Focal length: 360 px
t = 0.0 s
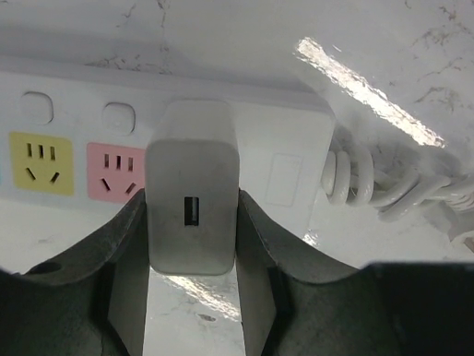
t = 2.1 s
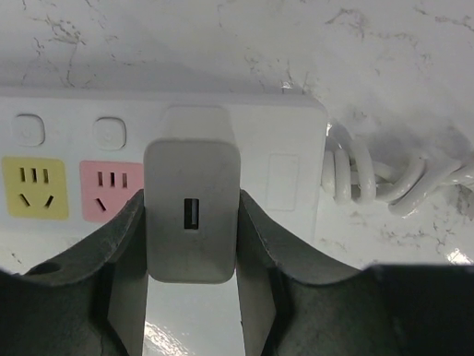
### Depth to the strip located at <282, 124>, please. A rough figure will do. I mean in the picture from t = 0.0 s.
It's about 17 cm away.

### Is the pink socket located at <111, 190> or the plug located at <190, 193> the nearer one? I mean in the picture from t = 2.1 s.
The plug is closer.

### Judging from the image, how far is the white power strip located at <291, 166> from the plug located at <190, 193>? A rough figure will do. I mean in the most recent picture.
It comes to 8 cm.

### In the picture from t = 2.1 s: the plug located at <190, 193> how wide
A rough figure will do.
Approximately 3 cm.

